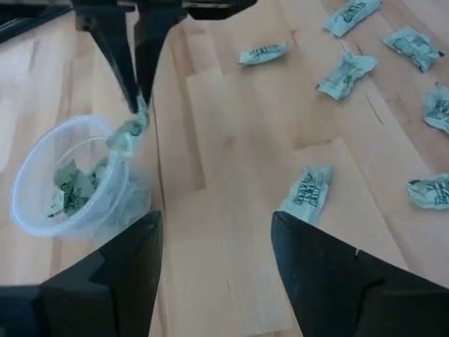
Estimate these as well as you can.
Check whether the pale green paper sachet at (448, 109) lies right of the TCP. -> yep
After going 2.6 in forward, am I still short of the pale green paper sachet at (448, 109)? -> yep
